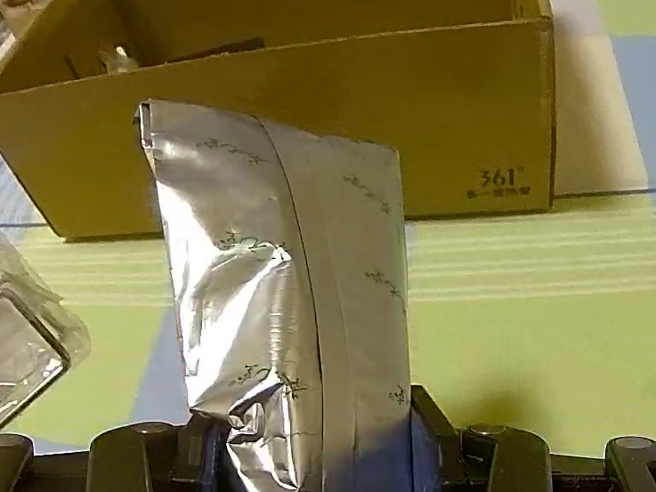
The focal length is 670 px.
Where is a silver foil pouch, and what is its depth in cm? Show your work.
Position in the image: (286, 248)
Endpoints: (181, 347), (405, 332)
Size in pixels = sqrt((405 - 181)^2 + (347 - 332)^2) = 225 px
Real size ≈ 4.3 cm
Distance = focal length * real size / size in pixels = 670 * 4.3 / 225 = 12.8 cm
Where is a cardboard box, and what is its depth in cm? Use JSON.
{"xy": [415, 72], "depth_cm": 31.4}
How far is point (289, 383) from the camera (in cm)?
11.0
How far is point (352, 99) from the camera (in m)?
0.33
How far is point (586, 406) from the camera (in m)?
0.29
